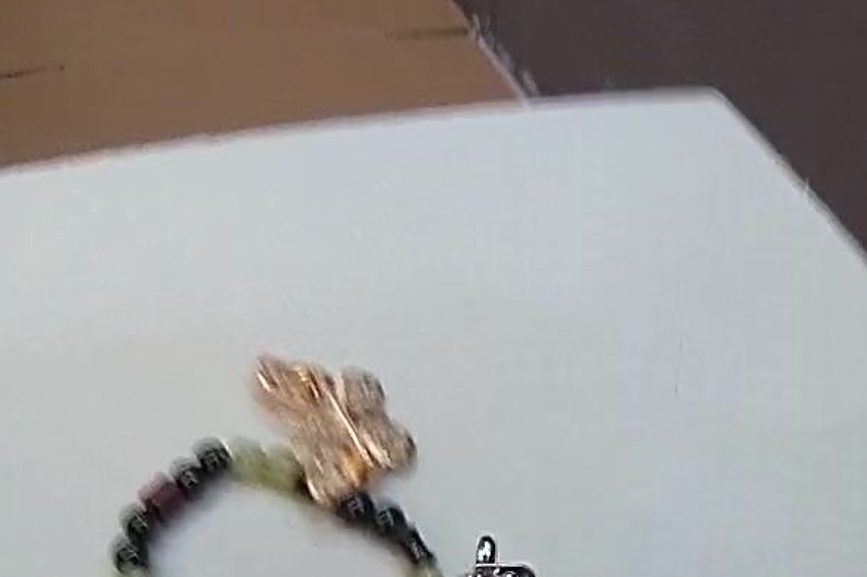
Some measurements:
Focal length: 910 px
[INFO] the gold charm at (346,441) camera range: 20.1 centimeters
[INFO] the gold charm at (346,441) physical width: 2.4 centimeters
